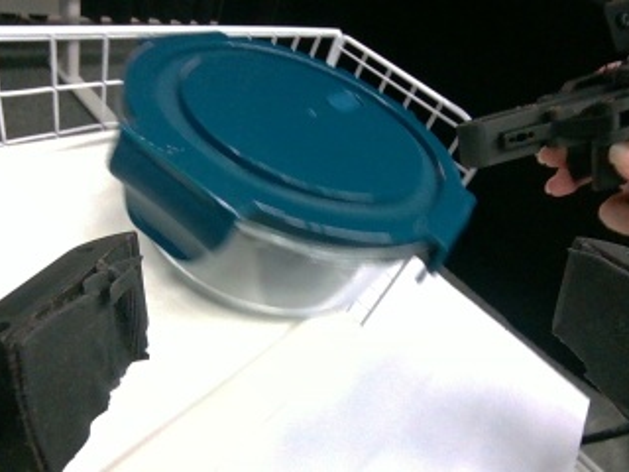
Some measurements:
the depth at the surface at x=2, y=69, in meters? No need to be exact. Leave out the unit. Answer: 1.59
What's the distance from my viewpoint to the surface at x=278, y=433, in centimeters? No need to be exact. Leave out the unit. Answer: 35
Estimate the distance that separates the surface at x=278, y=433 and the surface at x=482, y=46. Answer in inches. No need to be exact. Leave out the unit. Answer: 41
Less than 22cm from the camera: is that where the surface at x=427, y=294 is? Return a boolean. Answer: False
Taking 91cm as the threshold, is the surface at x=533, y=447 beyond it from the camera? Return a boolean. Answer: False
